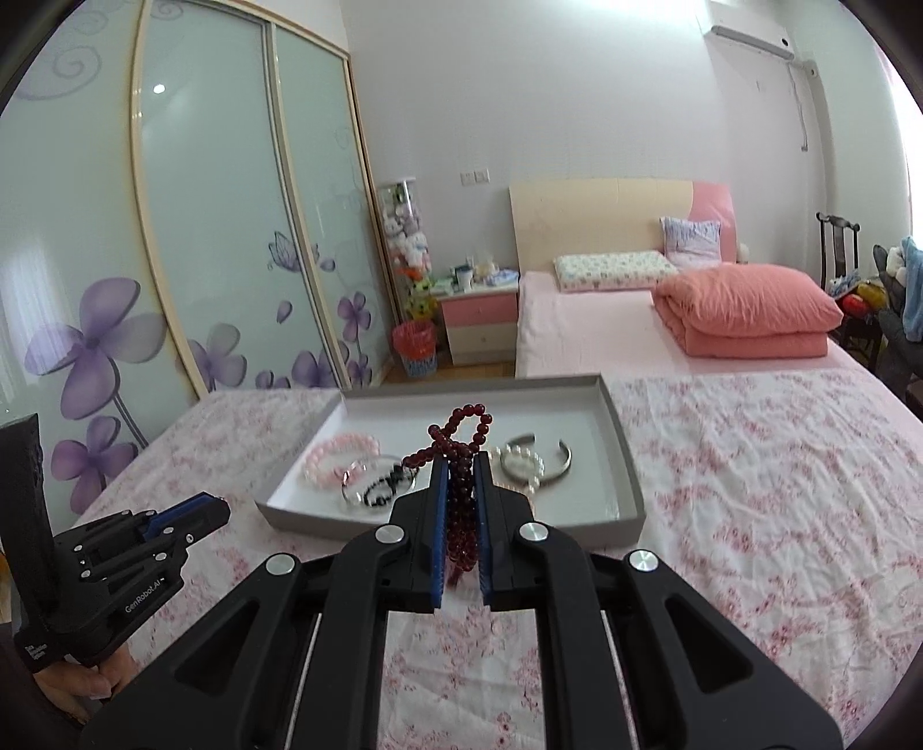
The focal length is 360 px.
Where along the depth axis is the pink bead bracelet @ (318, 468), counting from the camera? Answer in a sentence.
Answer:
From the look of it, the pink bead bracelet @ (318, 468) is 352 millimeters from the camera.
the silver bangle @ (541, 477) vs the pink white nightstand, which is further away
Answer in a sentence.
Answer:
Ranking the silver bangle @ (541, 477) and the pink white nightstand by depth, the farther comes out as the pink white nightstand.
